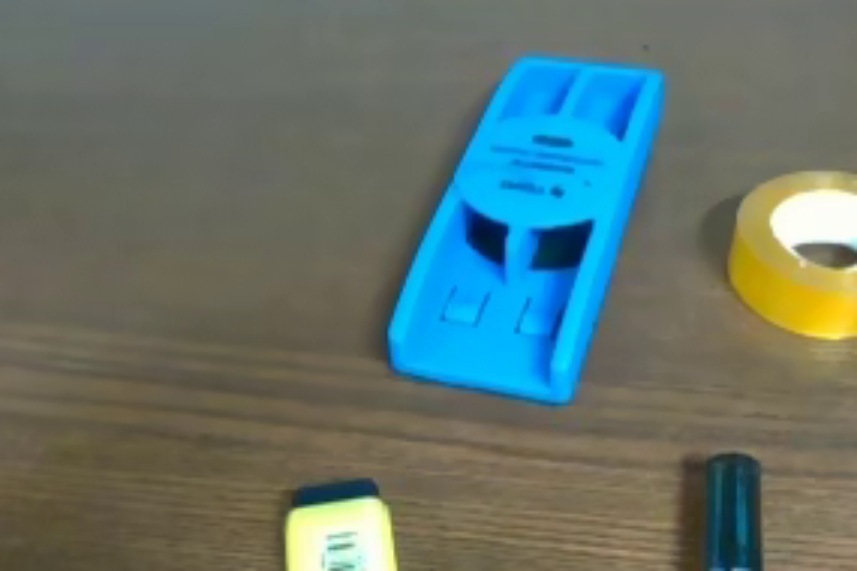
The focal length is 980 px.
Prompt: Is it true that the tape is anywhere but the right half of the image?
A: no
B: yes
Response: A

Prompt: Is a rightward sweep from the image centre the one that risks meeting the tape?
A: no
B: yes
Response: B

